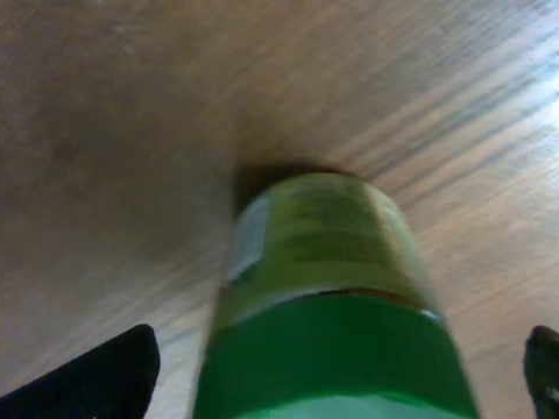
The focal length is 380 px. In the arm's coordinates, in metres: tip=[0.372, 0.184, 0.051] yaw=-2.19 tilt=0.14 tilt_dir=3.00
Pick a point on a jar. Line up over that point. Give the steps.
Jar: pixel (322, 262)
Where the gripper would land: (327, 219)
Offset right in the image ≈ -0.003 m
Offset up in the image ≈ 0.021 m (measured in the arm's xy plane; from this camera angle, the point appears below the landing spot)
Image right, in the arm's axes = (cos(yaw), sin(yaw)) = (cos(-2.19), sin(-2.19)) = (-0.580, -0.814)
Image up, in the arm's axes = (-sin(yaw), cos(yaw)) = (0.814, -0.580)
Move = offset right * image right + offset up * image up = -0.003 * (-0.580, -0.814) + 0.021 * (0.814, -0.580) = (0.019, -0.010) m
New position = tip + move = (0.372, 0.184) + (0.019, -0.010) = (0.391, 0.174) m
Distance to move = sqrt(0.019^2 + (-0.010)^2) = 0.021 m
Lined up before moving (within 0.02 m)? 0.021 >= 0.02, so no
